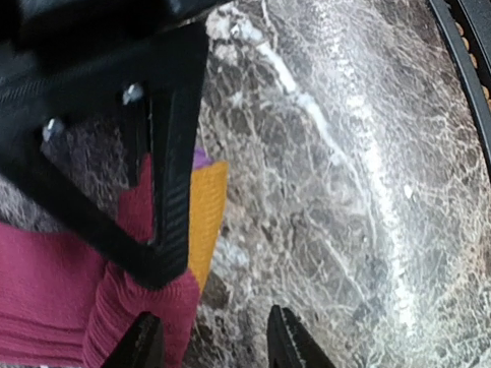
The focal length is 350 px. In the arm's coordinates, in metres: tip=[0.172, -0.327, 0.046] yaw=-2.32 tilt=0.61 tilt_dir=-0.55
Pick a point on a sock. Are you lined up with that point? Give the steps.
Sock: at (0, 292)
Spot straight below the gripper: (229, 295)
Error right in the picture ≈ -0.106 m
Error up in the picture ≈ -0.008 m
Picture right, in the arm's axes = (cos(yaw), sin(yaw)) = (cos(-2.32), sin(-2.32)) = (-0.681, -0.732)
Picture up, in the arm's axes = (-sin(yaw), cos(yaw)) = (0.732, -0.681)
Move = error right × picture right + error up × picture up = -0.106 × (-0.681, -0.732) + (-0.008) × (0.732, -0.681) = (0.066, 0.083) m
Target = tip + move = (0.172, -0.327) + (0.066, 0.083) = (0.238, -0.244) m
Distance to move = √(0.066² + 0.083²) = 0.106 m
Lined up (within 0.02 m)? 0.106 ≥ 0.02, so no
